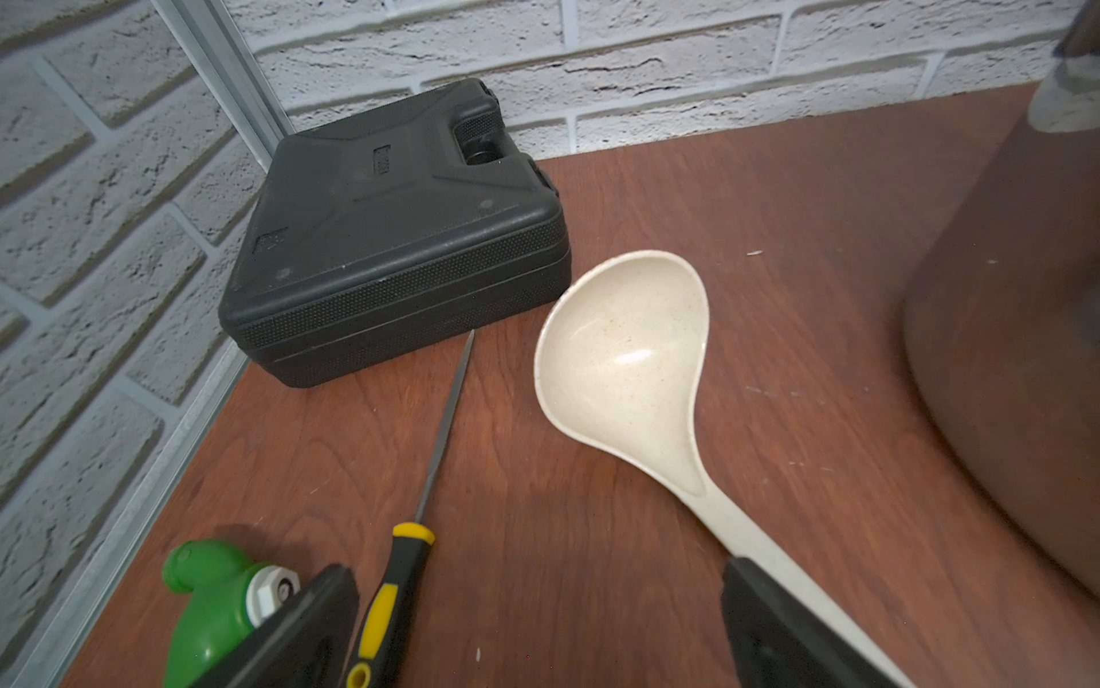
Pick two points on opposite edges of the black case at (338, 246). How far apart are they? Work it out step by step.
Actual size ≈ 18.2 cm
Opposite edges: (226, 287), (543, 174)
Apparent size = sqrt((543 - 226)^2 + (287 - 174)^2) = 337 px
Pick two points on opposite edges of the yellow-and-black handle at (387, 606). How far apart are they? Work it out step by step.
Actual size ≈ 1.6 cm
Opposite edges: (371, 602), (412, 613)
Apparent size = sqrt((412 - 371)^2 + (613 - 602)^2) = 42 px
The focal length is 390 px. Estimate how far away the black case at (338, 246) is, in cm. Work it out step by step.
Distance from the camera = focal length * actual size / apparent size = 390 * 18.2 / 337 = 21.1 cm
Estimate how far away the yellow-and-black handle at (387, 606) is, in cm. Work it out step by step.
Distance from the camera = focal length * actual size / apparent size = 390 * 1.6 / 42 = 14.9 cm
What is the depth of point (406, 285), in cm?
20.3
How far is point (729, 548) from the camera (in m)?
0.146
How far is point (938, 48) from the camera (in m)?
0.324
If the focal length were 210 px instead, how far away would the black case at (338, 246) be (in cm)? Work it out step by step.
Distance from the camera = focal length * actual size / apparent size = 210 * 18.2 / 337 = 11.3 cm
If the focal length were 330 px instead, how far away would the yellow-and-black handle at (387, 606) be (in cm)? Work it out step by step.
Distance from the camera = focal length * actual size / apparent size = 330 * 1.6 / 42 = 12.6 cm
